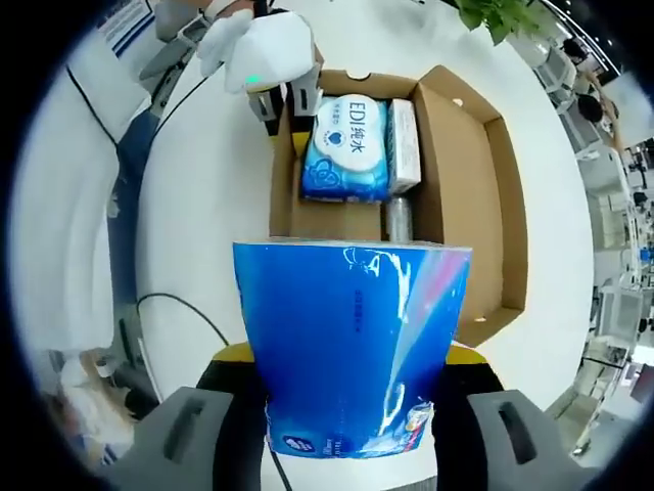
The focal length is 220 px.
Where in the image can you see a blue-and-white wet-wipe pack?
(347, 143)

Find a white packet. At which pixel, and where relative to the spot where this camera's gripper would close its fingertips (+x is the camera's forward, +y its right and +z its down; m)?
(404, 143), offset (0.084, 0.058, -0.172)

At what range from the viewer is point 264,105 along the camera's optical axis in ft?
0.604

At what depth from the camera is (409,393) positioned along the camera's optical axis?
0.232 ft

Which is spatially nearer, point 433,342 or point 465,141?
point 433,342

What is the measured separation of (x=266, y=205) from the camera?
0.263 meters

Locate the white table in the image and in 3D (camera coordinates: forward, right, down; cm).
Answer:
[204, 205], at (25.6, -19.3, -6.2)

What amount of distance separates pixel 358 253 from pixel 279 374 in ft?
0.186

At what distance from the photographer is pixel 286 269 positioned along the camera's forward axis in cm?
7.5

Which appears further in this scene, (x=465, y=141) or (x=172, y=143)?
(x=172, y=143)

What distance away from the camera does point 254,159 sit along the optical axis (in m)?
0.265

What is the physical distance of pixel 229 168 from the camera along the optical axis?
262 mm

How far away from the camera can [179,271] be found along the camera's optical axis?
0.810ft

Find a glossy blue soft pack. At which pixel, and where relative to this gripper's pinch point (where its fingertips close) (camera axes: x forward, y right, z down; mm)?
(353, 343), offset (-57, -7, -23)

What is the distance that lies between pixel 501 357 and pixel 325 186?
15.96 inches

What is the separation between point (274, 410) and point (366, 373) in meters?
0.047

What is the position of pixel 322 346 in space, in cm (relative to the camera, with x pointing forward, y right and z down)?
(7.1, -0.7, 3.5)

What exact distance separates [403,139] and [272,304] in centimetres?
21.9

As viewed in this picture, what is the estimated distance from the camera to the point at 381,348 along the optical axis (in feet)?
0.229

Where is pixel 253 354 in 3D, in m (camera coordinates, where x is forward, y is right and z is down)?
(0.076, -0.036, 0.043)

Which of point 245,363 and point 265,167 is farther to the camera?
point 265,167
